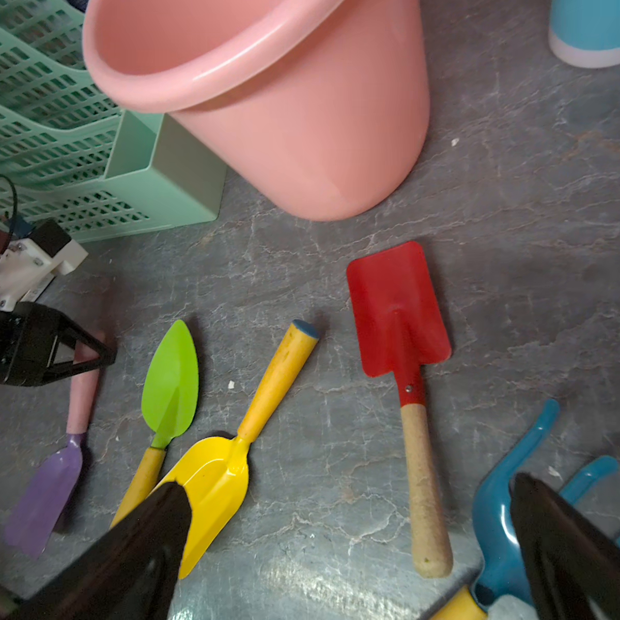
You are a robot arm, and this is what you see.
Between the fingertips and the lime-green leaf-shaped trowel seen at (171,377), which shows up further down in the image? the fingertips
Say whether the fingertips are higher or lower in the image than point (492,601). higher
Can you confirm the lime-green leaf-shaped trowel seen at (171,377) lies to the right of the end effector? nope
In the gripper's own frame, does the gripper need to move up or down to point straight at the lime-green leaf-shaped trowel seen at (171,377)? down
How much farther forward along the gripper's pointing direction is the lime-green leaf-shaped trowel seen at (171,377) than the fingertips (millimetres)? approx. 214 mm
